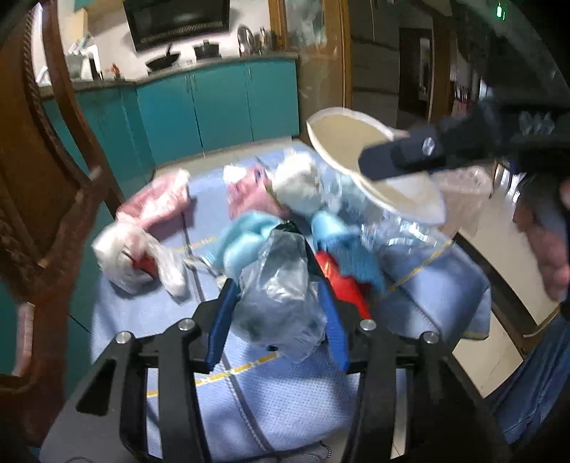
Relative to the camera, pixel 151,362 sits at a depth of 0.062 m.
The distance from the camera to the blue cloth located at 285,392 is 0.116 m.
The 3D distance between the blue cloth located at 285,392 and pixel 291,58 comes to 1.878 m.
